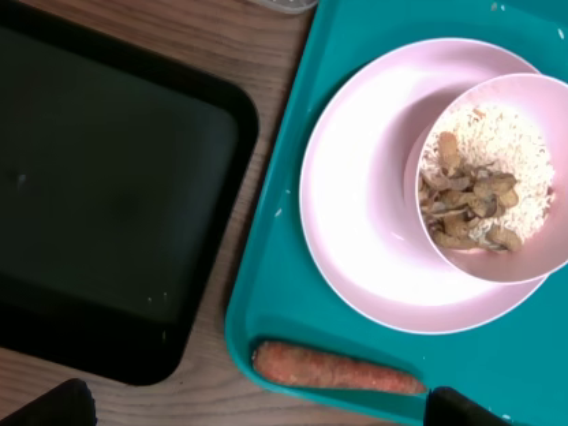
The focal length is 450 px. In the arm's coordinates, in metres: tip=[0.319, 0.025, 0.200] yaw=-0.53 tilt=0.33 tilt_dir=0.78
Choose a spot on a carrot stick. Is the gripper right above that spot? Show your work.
Carrot stick: pixel (291, 366)
Where the gripper would land: (234, 255)
Offset right in the picture ≈ 0.036 m
Offset up in the picture ≈ -0.069 m
Picture right, in the arm's axes = (cos(yaw), sin(yaw)) = (cos(-0.53), sin(-0.53)) = (0.863, -0.506)
Picture up, in the arm's axes = (-sin(yaw), cos(yaw)) = (0.506, 0.863)
Move = offset right · picture right + offset up · picture up = 0.036 · (0.863, -0.506) + (-0.069) · (0.506, 0.863) = (-0.004, -0.078) m
Target = tip + move = (0.319, 0.025) + (-0.004, -0.078) = (0.315, -0.053) m
Length of the move = √((-0.004)² + (-0.078)²) = 0.078 m
Lined up (within 0.02 m)? 0.078 ≥ 0.02, so no
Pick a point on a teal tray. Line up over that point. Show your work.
Teal tray: pixel (561, 366)
Where the gripper would land: (234, 255)
Offset right in the picture ≈ 0.245 m
Offset up in the picture ≈ -0.086 m
Picture right, in the arm's axes = (cos(yaw), sin(yaw)) = (cos(-0.53), sin(-0.53)) = (0.863, -0.506)
Picture up, in the arm's axes = (-sin(yaw), cos(yaw)) = (0.506, 0.863)
Move = offset right · picture right + offset up · picture up = 0.245 · (0.863, -0.506) + (-0.086) · (0.506, 0.863) = (0.168, -0.198) m
Target = tip + move = (0.319, 0.025) + (0.168, -0.198) = (0.487, -0.173) m
Length of the move = √(0.168² + (-0.198)²) = 0.260 m
Lined up to begin with (within 0.02 m)? 0.260 ≥ 0.02, so no
